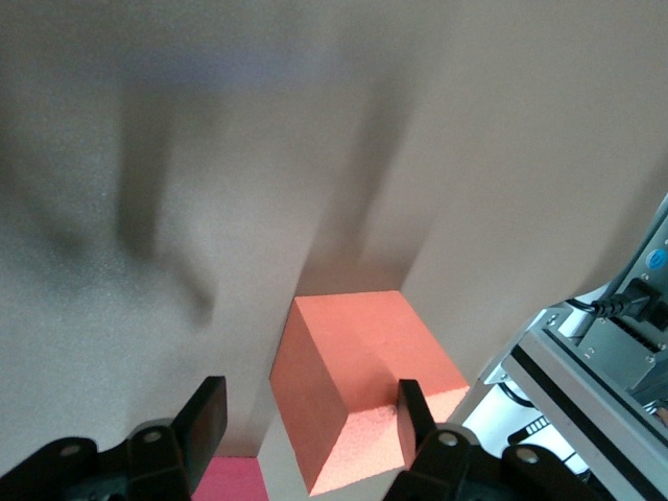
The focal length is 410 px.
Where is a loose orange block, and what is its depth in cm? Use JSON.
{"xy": [365, 364], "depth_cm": 16.2}
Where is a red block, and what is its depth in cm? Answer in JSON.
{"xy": [224, 480], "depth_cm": 22.9}
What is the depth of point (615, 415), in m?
0.241
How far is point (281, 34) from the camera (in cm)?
11.7
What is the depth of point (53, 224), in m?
0.123
